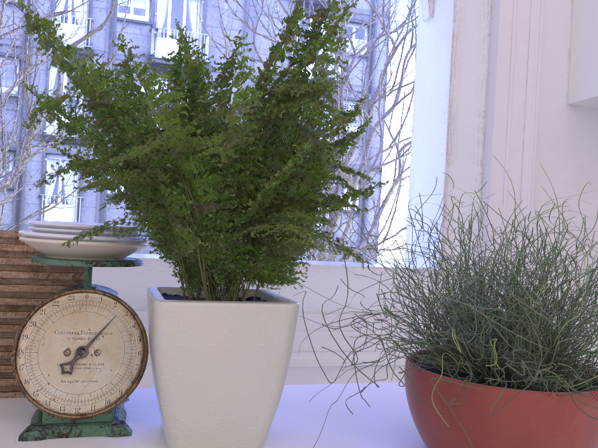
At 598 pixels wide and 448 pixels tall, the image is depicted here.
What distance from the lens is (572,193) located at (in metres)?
1.51

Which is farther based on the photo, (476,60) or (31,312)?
(476,60)

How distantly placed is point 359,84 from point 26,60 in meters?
2.96

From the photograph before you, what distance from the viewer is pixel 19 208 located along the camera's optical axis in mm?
4179

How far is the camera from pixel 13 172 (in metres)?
2.70

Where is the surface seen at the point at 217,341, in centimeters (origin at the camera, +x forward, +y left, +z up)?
(65, 9, -13)

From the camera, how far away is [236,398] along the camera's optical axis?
661mm

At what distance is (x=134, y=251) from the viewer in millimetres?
781

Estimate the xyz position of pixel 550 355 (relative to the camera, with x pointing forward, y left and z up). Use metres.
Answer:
(0.64, -0.27, -0.14)

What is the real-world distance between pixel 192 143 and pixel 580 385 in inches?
18.8

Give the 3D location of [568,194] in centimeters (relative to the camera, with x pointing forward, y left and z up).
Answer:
(150, -68, 8)

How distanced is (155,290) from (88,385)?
0.14 m

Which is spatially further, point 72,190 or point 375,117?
point 375,117

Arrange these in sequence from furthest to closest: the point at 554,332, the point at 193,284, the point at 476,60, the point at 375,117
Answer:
the point at 375,117
the point at 476,60
the point at 193,284
the point at 554,332

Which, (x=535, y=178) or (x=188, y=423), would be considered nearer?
(x=188, y=423)

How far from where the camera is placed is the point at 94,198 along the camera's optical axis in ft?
14.2

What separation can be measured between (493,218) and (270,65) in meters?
0.94

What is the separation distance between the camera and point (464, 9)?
1.46 m

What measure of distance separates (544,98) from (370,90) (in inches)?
141

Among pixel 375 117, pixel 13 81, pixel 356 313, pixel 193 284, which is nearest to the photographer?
pixel 193 284

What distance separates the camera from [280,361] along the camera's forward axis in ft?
2.20

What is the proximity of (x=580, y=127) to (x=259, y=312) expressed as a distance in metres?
1.19

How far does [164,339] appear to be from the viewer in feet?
2.07
